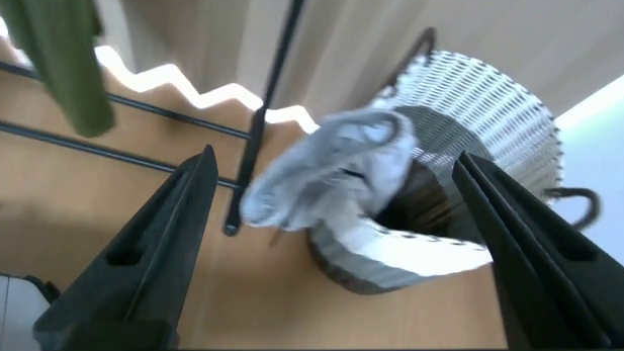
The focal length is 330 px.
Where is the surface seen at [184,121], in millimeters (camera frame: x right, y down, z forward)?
(-337, -141, 876)

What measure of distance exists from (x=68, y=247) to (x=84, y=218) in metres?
0.063

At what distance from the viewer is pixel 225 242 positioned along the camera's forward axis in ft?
2.475

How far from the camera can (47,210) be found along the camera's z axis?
26.74 inches

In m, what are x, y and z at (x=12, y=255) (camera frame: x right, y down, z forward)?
(-0.575, 0.154, 0.633)

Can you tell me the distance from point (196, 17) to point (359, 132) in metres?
0.561

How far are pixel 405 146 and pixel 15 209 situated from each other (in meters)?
0.755

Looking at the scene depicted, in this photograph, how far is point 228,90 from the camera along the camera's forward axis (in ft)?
3.133

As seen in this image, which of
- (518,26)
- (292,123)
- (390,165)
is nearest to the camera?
(390,165)

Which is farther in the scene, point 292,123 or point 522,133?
point 292,123

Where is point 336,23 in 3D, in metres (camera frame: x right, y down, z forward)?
(0.054, -0.339, 0.741)

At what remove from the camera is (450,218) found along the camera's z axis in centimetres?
79.7

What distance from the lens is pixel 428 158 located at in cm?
85.2

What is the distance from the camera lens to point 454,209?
79.9cm

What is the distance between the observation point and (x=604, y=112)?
76.6 centimetres

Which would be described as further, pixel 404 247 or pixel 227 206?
pixel 227 206

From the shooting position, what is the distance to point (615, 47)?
2.246 feet

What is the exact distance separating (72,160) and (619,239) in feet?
3.945

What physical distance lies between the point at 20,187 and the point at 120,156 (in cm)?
19.1

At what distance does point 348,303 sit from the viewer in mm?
791

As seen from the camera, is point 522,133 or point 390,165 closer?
point 390,165

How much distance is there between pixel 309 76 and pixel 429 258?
597mm

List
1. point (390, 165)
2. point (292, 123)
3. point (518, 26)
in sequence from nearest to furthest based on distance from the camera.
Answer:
point (390, 165)
point (518, 26)
point (292, 123)
